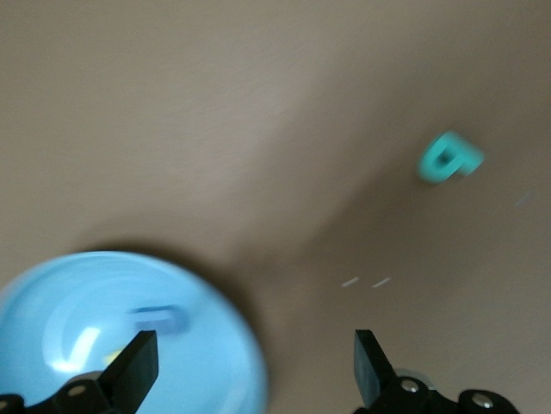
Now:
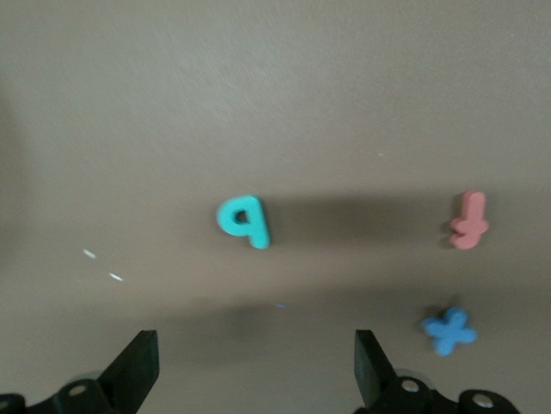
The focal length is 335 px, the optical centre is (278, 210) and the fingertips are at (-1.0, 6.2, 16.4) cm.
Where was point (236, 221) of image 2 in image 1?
[444, 162]
